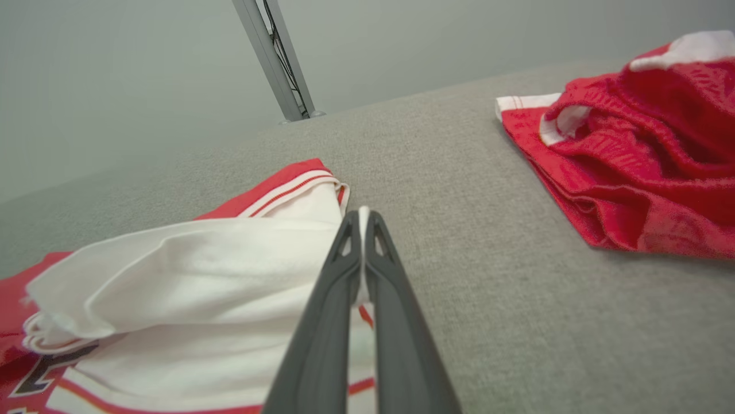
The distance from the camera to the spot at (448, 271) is 5 inches.
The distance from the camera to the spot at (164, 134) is 24 inches.
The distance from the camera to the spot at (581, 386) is 4 inches.
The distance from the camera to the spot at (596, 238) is 5 inches.
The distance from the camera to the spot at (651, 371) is 4 inches.
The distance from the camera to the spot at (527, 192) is 6 inches.
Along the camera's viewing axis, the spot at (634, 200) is 5 inches out.
